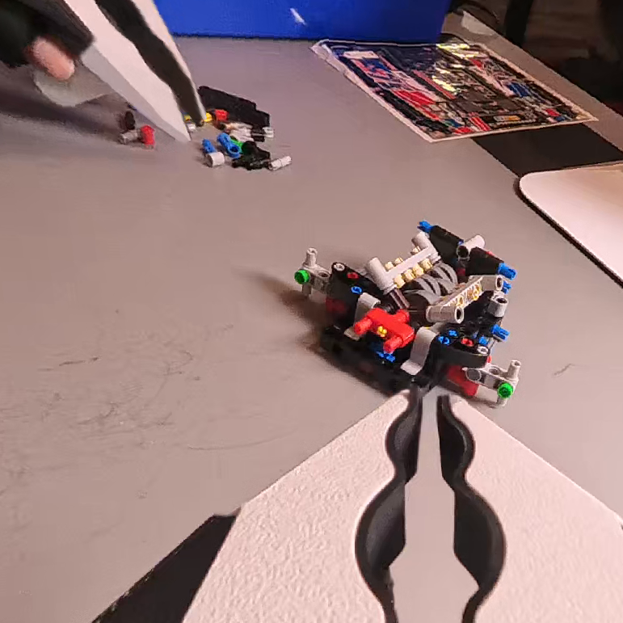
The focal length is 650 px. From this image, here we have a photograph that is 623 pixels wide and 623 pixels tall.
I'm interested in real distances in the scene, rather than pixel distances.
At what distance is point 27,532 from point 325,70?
17.91 inches

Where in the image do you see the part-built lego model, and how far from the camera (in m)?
(415,312), 0.300 m

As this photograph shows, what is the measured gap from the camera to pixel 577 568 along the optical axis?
7.6cm

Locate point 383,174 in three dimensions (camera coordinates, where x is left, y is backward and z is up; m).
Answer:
(-0.054, -0.461, 0.086)

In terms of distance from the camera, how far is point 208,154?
1.457ft

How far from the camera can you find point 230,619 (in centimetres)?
7.6

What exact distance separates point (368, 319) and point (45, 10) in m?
0.212

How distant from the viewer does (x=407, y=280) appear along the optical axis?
313mm

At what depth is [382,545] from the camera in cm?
9.5

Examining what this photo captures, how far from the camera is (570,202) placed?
0.460 meters

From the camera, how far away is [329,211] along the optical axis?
0.414 m

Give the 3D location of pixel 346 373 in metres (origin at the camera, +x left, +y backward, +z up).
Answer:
(-0.018, -0.301, -0.030)

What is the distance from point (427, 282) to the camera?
0.313m
